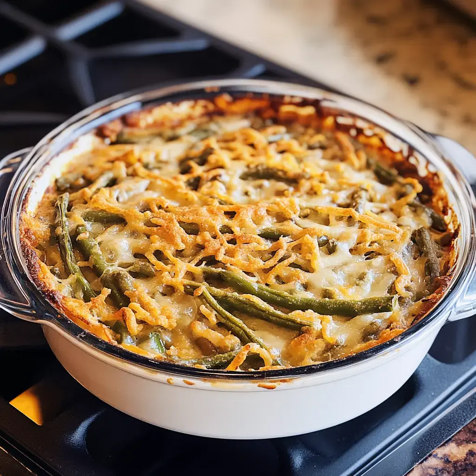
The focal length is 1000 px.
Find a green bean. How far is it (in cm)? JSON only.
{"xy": [303, 300], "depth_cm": 44.2}
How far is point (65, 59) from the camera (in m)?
0.655
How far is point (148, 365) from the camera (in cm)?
40.2
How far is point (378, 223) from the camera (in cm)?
48.1
